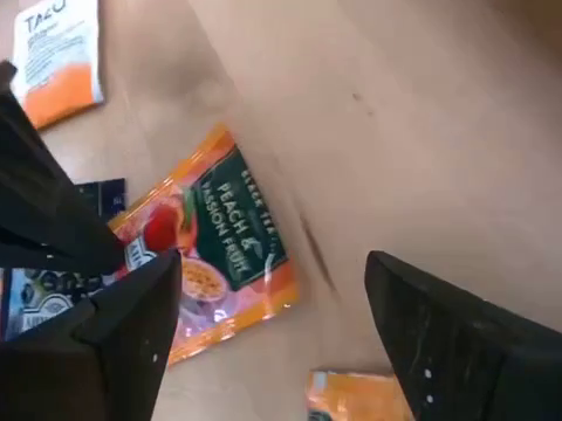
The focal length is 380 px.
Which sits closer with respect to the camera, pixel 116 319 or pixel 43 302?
pixel 116 319

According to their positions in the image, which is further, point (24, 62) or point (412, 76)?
point (24, 62)

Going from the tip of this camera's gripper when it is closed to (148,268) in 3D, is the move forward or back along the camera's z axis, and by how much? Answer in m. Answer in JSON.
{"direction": "back", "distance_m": 0.026}

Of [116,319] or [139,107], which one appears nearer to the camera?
[116,319]

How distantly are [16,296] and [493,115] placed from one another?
19.5cm

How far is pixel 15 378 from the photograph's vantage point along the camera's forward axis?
0.033 meters

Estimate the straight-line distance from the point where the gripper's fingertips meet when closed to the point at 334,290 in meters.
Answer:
0.022

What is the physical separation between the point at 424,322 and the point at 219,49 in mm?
127

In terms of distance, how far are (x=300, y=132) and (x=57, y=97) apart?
133mm

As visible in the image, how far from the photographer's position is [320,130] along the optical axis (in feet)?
0.431

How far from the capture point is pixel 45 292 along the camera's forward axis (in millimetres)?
155

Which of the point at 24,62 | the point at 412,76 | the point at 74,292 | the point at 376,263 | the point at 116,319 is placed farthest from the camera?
the point at 24,62

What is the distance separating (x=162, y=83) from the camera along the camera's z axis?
0.533 feet

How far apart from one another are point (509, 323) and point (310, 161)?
7.7cm

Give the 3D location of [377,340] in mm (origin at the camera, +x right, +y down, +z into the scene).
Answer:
(28, 38, 114)

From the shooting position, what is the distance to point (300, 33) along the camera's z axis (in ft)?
0.461

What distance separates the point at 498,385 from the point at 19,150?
0.463 ft

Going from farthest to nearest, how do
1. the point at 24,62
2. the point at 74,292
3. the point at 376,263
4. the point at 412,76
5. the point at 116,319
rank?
1. the point at 24,62
2. the point at 74,292
3. the point at 412,76
4. the point at 376,263
5. the point at 116,319

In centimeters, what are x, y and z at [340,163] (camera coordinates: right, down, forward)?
(1.9, -1.6, 12.7)

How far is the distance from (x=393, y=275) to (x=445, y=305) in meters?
0.017

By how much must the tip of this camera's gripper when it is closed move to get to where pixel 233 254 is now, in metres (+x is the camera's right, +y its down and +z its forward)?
(-0.016, -0.003, 0.022)

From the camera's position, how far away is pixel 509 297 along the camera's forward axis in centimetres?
10.5

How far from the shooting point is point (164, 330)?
0.084 metres

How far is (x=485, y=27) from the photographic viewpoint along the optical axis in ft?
0.386

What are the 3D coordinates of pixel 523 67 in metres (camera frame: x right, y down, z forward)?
(0.068, -0.040, 0.112)

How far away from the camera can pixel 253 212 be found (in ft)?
0.432

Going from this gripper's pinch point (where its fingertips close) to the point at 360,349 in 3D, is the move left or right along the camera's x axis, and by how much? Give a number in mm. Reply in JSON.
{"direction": "right", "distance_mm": 24}
